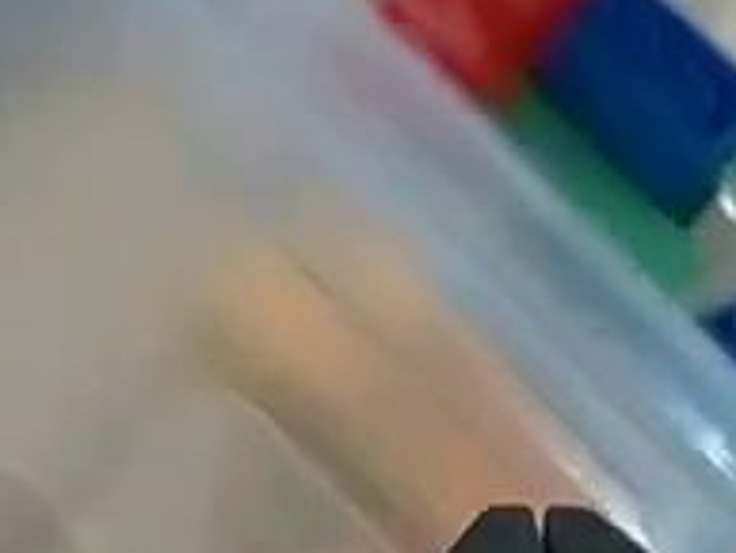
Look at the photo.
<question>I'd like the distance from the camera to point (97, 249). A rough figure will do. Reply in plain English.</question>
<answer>The distance between the lens and point (97, 249) is 0.27 meters.</answer>
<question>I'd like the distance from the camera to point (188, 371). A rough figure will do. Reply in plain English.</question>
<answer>The distance between the lens and point (188, 371) is 0.27 meters.</answer>
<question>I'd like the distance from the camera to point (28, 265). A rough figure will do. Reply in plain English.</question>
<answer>The distance between the lens and point (28, 265) is 0.27 meters.</answer>
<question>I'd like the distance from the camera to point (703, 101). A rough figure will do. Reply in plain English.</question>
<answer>The distance between the lens and point (703, 101) is 0.27 meters.</answer>
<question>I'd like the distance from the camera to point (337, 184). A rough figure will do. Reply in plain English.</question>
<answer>The distance between the lens and point (337, 184) is 0.29 meters.</answer>
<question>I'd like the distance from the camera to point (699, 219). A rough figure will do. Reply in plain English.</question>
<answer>The distance between the lens and point (699, 219) is 0.28 meters.</answer>
